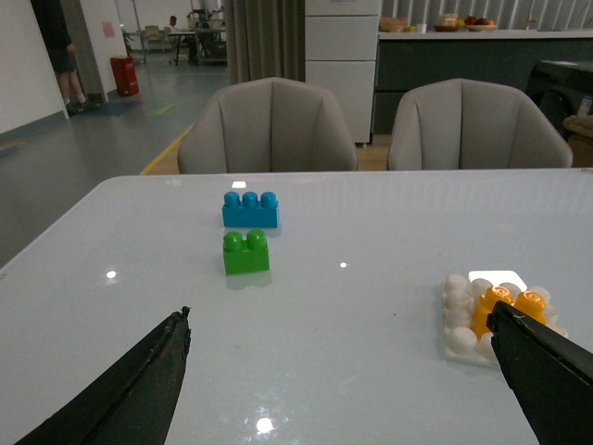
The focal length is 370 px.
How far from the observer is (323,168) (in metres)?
0.999

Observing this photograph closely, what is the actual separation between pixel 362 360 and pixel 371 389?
3.7 centimetres

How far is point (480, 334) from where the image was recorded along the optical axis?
15.93 inches

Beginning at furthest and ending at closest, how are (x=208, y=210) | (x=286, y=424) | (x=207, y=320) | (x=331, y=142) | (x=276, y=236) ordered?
(x=331, y=142) > (x=208, y=210) > (x=276, y=236) > (x=207, y=320) > (x=286, y=424)

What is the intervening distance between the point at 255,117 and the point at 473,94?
62.5cm

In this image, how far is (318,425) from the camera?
1.111 feet

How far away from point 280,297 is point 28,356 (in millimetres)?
300

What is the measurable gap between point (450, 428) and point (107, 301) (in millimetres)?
435

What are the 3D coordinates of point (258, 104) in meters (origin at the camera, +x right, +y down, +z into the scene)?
(-0.109, -0.348, 1.039)

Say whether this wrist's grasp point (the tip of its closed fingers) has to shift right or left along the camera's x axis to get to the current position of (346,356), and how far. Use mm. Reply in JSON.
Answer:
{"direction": "right", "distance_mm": 46}

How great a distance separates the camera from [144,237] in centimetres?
63.8

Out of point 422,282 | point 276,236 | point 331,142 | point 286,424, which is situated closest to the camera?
point 286,424

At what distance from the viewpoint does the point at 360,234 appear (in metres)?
0.635

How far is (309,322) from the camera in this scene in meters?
0.453

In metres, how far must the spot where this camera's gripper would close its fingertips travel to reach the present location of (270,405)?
0.299

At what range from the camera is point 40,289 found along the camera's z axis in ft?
1.715

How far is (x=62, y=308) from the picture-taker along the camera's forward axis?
489 millimetres

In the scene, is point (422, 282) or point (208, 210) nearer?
point (422, 282)

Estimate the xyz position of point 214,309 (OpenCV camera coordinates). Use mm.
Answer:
(-106, 105, 477)

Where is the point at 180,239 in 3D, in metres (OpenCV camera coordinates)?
(-0.199, 0.020, 0.630)

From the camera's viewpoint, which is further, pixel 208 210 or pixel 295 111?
pixel 295 111

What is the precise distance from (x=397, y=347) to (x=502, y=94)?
941 mm

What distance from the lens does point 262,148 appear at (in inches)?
42.14

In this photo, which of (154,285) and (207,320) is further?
(154,285)

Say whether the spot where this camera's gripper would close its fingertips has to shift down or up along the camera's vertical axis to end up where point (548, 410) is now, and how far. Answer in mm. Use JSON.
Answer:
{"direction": "down", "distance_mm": 19}

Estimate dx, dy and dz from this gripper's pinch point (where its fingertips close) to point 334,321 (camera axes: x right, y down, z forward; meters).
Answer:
(0.037, 0.093, 0.351)

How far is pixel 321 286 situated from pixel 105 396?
0.452 meters
